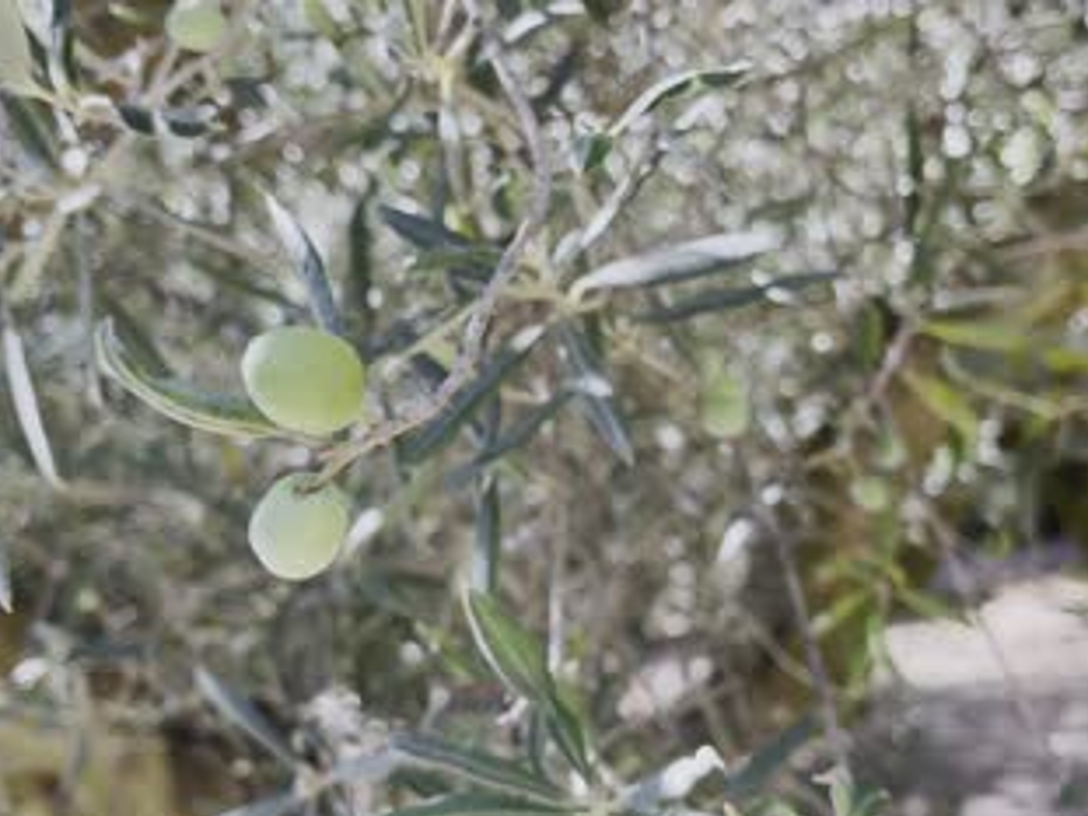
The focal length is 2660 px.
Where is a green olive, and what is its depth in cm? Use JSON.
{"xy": [306, 379], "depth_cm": 40.3}
